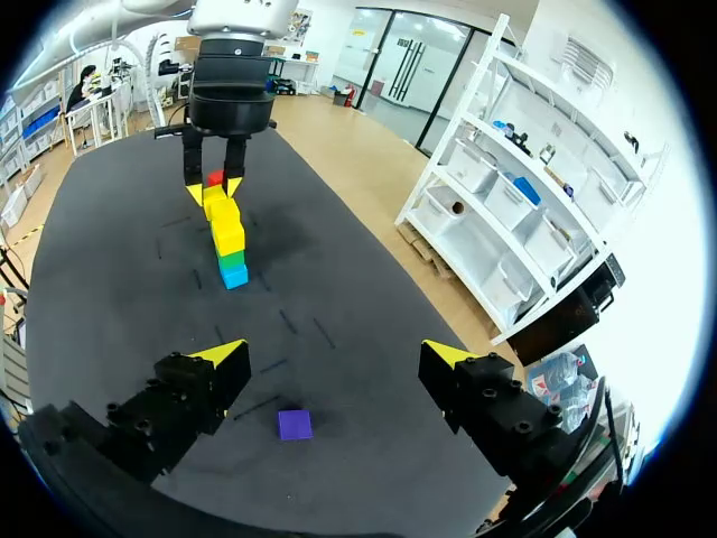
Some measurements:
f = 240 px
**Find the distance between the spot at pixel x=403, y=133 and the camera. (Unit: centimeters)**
307 cm

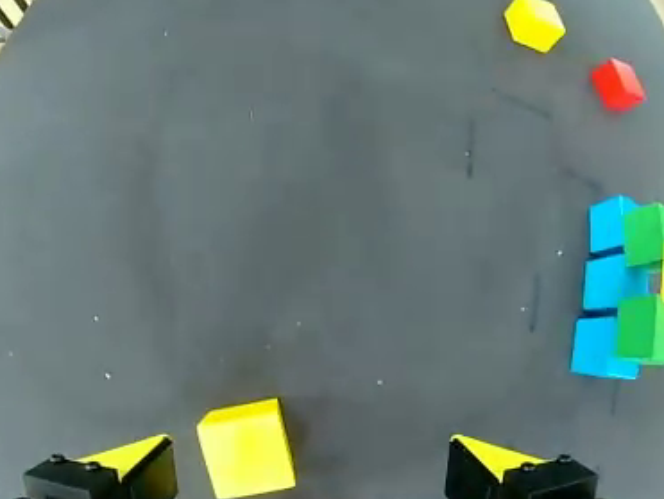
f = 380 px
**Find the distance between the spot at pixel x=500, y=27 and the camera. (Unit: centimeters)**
22 cm

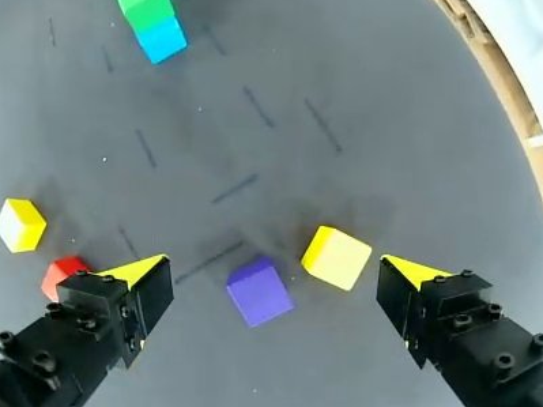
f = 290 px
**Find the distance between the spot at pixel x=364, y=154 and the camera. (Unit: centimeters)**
20 cm

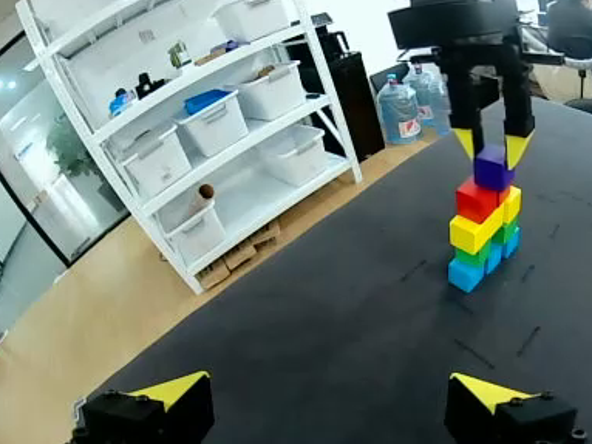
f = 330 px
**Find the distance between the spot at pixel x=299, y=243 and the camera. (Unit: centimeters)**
49 cm

